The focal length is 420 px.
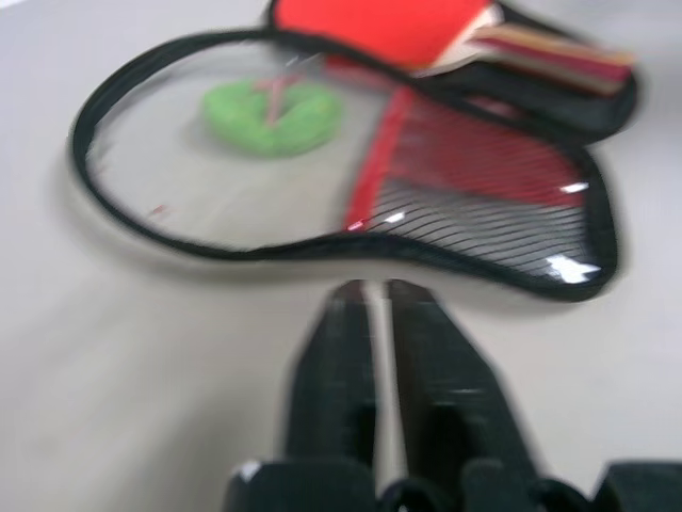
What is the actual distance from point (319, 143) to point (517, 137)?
0.097 metres

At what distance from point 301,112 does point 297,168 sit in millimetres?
34

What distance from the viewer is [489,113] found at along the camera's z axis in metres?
0.212

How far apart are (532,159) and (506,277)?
0.075 meters

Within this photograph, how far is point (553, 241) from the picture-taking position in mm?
167

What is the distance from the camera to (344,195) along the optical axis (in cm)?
17.5

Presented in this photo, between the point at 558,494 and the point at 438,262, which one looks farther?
the point at 438,262

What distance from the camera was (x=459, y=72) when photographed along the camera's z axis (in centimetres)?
22.9

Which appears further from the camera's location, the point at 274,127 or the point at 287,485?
the point at 274,127

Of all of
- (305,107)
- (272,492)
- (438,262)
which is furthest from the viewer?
(305,107)

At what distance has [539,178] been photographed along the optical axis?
0.616 feet

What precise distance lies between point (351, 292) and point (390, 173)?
107 mm

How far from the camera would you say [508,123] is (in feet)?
0.684

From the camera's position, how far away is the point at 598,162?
19.7 cm

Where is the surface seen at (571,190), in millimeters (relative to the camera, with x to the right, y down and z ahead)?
(102, -30, 185)

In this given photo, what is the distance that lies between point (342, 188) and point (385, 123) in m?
0.046

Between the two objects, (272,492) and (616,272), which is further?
(616,272)

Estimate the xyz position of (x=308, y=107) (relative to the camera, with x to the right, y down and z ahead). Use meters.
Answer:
(-0.016, -0.072, 0.201)

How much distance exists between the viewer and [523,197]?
18.0 centimetres

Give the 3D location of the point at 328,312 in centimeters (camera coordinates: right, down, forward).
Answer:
(-0.2, 1.0, 8.0)

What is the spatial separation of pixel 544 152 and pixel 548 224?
4.6 cm

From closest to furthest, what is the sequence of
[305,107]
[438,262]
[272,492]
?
1. [272,492]
2. [438,262]
3. [305,107]

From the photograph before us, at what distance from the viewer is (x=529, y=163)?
0.193 meters
